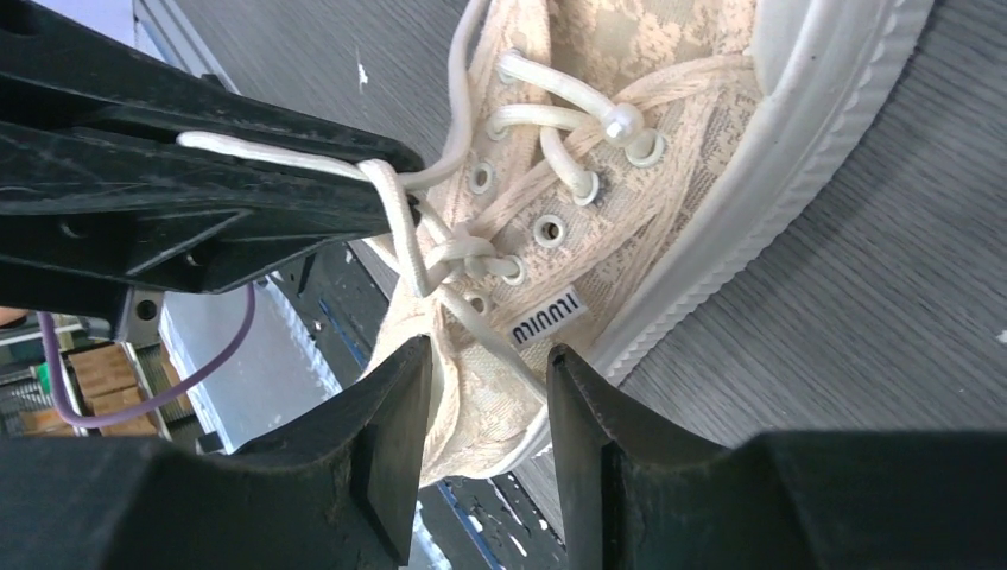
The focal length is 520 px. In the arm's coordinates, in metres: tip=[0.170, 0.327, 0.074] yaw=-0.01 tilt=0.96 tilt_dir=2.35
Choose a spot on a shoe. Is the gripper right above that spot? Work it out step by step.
Shoe: at (711, 97)
Going straight down, the gripper lands at: (486, 353)
Error right in the image ≈ 0.053 m
Error up in the image ≈ 0.068 m
Image right, in the arm's axes = (cos(yaw), sin(yaw)) = (cos(-0.01), sin(-0.01)) = (1.000, -0.010)
Image up, in the arm's axes = (-sin(yaw), cos(yaw)) = (0.010, 1.000)
Move = error right × image right + error up × image up = 0.053 × (1.000, -0.010) + 0.068 × (0.010, 1.000) = (0.054, 0.067) m
Target = tip + move = (0.170, 0.327) + (0.054, 0.067) = (0.224, 0.394) m
Distance to move = √(0.054² + 0.067²) = 0.086 m
Lined up (within 0.02 m)? 0.086 ≥ 0.02, so no
